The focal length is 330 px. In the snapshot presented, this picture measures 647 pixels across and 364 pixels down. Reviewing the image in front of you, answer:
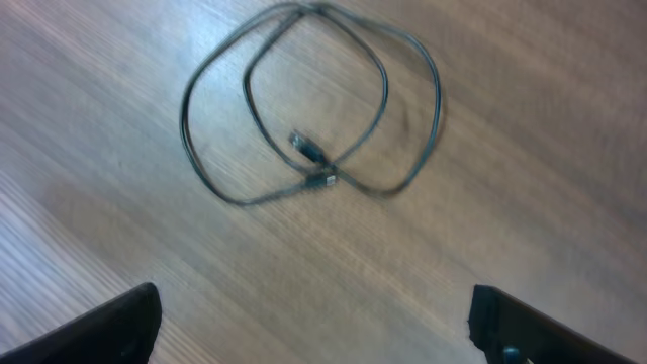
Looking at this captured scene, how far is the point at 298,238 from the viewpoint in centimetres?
26.4

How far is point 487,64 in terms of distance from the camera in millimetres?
255

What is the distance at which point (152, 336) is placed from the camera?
0.090 meters

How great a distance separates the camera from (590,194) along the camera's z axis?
243 millimetres

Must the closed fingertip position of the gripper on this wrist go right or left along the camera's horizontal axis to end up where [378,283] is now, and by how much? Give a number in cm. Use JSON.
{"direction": "right", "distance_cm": 4.5}

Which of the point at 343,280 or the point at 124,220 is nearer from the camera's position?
the point at 343,280

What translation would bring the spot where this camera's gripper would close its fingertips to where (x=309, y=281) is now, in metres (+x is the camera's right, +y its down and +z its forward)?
(-0.008, 0.045, 0.166)

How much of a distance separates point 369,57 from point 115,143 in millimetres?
228

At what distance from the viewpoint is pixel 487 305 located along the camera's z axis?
0.088m

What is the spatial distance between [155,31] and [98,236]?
18.4cm

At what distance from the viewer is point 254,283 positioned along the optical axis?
265 millimetres

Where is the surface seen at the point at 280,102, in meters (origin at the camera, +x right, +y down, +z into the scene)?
(-0.033, -0.064, 0.270)

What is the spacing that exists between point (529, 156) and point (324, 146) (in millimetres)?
158

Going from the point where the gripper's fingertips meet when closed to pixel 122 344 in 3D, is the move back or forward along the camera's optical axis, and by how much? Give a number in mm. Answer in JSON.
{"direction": "back", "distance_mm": 18}

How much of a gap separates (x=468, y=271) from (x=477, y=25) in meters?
0.192

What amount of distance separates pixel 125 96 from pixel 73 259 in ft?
0.487

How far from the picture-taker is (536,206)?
0.810 feet

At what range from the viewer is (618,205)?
24.1 centimetres

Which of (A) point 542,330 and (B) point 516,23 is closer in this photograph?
(A) point 542,330

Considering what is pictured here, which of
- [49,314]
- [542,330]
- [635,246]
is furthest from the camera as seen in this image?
[49,314]

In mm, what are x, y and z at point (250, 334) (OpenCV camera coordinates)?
(-57, 124, 264)

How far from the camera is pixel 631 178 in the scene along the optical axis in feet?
0.791

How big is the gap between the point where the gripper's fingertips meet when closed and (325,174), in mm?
173

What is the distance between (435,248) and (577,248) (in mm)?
104

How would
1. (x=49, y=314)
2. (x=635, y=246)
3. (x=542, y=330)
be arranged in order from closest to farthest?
(x=542, y=330), (x=635, y=246), (x=49, y=314)

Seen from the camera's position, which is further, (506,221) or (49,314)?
(49,314)

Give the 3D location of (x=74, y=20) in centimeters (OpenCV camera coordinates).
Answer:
(-22.1, -14.4, 29.2)
